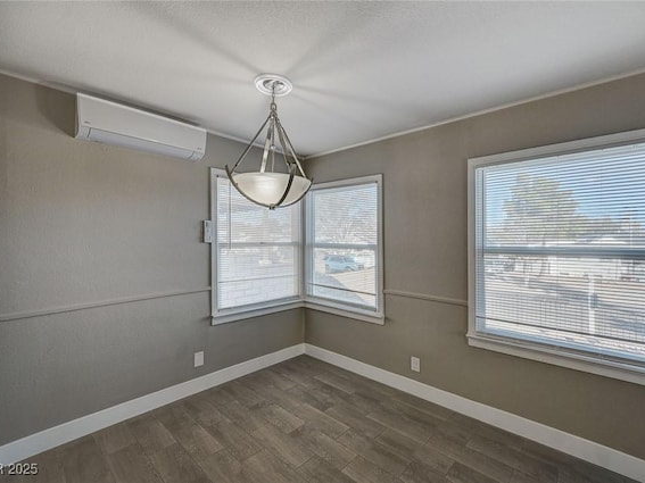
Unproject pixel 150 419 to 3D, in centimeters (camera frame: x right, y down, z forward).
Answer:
(-137, 143, 258)

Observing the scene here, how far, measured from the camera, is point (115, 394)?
8.35 ft

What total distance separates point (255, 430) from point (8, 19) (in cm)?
282

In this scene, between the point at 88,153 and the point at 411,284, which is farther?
the point at 411,284

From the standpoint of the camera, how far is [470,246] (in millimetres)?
2495

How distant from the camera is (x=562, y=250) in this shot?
2.05 m

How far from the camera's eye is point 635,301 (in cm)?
181

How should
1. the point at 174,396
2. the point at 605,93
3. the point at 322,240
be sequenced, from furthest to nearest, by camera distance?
1. the point at 322,240
2. the point at 174,396
3. the point at 605,93

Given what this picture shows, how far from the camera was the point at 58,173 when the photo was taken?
2288mm

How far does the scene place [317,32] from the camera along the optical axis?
156 cm

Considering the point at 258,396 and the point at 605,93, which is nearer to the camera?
the point at 605,93

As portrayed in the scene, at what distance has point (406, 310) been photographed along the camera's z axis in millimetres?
2966

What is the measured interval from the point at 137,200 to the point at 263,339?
189 centimetres

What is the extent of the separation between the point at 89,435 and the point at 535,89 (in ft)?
13.2

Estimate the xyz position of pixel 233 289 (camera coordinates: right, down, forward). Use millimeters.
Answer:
(-909, 495, 3286)

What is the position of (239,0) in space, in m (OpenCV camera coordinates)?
(-0.36, -1.04, 1.37)

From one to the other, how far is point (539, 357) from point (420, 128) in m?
2.10

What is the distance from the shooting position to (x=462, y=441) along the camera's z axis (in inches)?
87.3

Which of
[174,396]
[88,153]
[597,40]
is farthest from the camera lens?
[174,396]

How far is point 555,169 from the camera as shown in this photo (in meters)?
2.09

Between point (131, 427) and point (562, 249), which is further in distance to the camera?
point (131, 427)

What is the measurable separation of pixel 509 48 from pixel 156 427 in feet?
11.4

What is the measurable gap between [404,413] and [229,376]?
5.75ft
